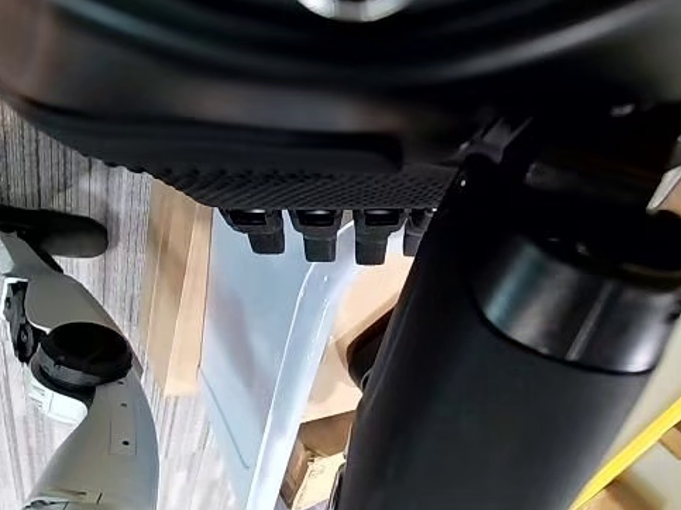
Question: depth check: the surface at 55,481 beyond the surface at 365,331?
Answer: nope

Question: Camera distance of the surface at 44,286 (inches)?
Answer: 18.3

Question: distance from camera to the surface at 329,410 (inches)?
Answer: 21.2

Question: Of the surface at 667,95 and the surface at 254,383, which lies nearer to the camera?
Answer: surface at 667,95

